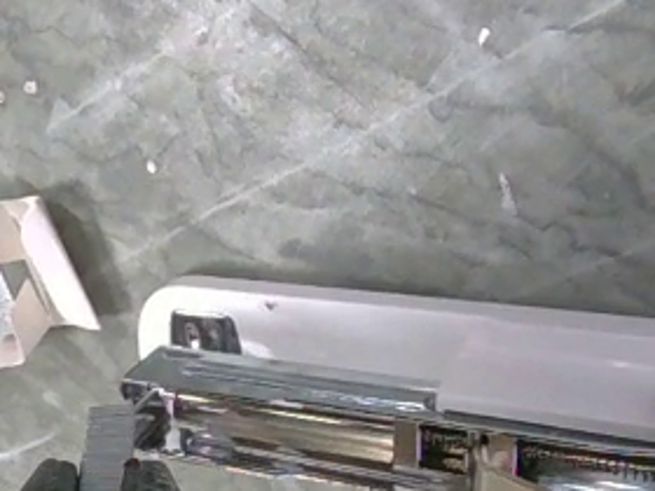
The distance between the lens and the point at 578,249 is 166 millimeters.
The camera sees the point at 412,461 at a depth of 157 millimeters.
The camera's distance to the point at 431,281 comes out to 176 millimeters.
